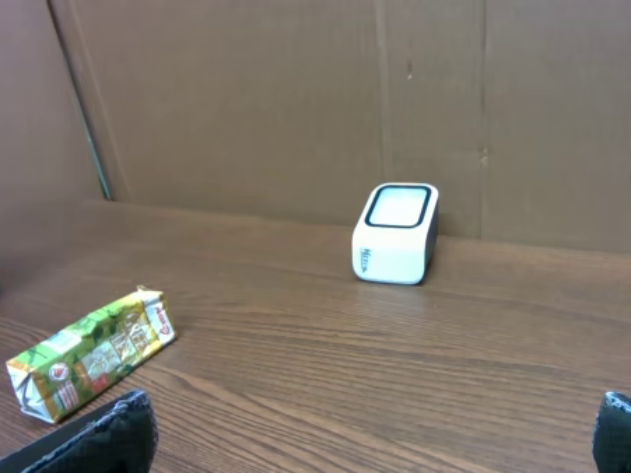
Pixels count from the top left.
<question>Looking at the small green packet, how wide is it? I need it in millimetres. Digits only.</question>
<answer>63</answer>
